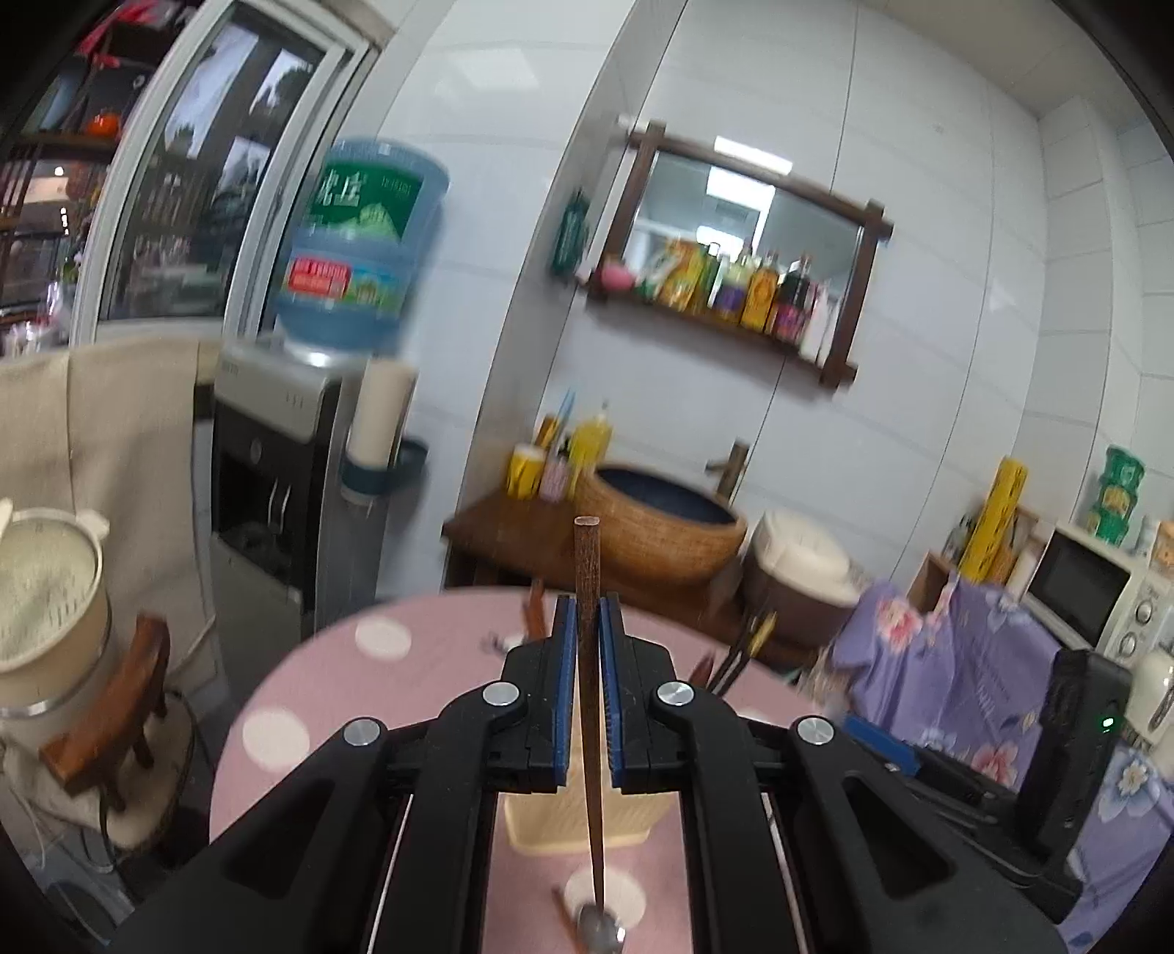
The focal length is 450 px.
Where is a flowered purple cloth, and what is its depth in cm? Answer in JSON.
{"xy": [927, 680], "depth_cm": 71.3}
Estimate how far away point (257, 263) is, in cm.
65.3
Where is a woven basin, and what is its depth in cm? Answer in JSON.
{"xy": [666, 531], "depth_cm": 80.5}
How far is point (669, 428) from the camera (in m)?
1.187
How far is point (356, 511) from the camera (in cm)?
81.2
